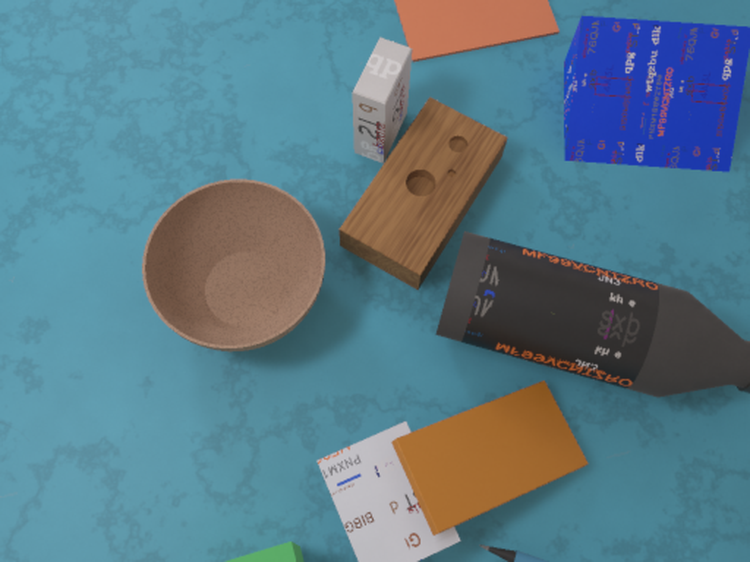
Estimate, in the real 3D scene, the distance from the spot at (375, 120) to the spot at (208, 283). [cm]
14.1
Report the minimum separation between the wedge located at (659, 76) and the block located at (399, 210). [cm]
4.1
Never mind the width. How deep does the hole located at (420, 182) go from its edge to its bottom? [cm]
0.9
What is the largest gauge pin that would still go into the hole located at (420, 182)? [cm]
1.8
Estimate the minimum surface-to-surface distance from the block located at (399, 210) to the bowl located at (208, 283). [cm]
1.8
